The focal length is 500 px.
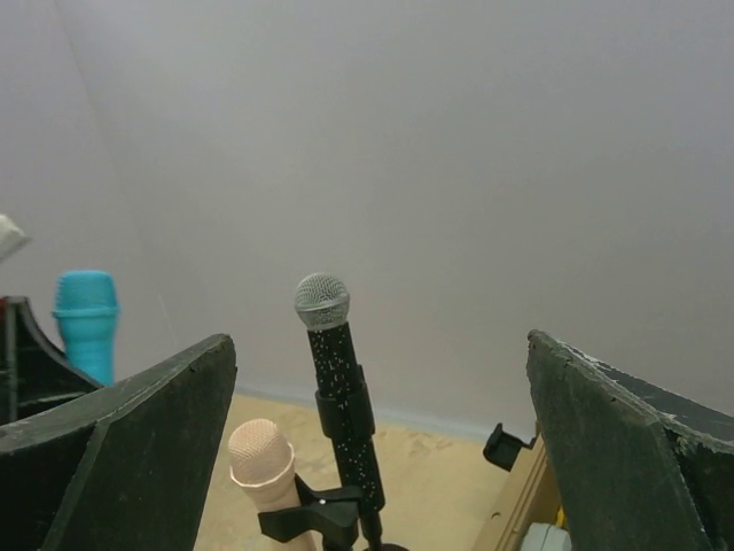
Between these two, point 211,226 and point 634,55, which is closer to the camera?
point 634,55

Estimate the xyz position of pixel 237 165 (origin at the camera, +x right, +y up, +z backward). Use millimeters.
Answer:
(-207, 176, -810)

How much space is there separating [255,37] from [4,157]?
0.441 m

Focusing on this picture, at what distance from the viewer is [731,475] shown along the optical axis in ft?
0.202

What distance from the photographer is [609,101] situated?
1.785 ft

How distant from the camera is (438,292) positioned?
75.5 centimetres

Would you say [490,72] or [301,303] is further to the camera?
[490,72]

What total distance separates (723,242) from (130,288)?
0.981 meters

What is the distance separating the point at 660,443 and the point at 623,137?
0.567 m

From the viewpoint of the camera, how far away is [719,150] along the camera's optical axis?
519 millimetres

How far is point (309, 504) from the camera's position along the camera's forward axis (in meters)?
0.394

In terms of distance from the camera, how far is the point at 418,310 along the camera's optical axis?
0.788 m

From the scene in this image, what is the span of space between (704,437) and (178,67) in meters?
0.852

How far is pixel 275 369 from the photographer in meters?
1.004

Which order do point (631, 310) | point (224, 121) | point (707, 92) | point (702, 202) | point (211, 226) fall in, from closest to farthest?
point (707, 92)
point (702, 202)
point (631, 310)
point (224, 121)
point (211, 226)

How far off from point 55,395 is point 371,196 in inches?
18.67

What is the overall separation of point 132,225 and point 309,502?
77.2 centimetres

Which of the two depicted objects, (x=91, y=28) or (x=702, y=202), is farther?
(x=91, y=28)

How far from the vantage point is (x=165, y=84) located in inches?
31.45

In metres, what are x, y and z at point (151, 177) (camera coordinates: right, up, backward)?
(-0.387, 0.176, -0.908)

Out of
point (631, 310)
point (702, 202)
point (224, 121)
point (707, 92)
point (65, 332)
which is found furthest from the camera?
point (224, 121)

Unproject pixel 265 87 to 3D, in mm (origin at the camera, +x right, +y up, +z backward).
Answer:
(-146, 270, -725)

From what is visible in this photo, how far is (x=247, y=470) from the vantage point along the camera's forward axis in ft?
1.196
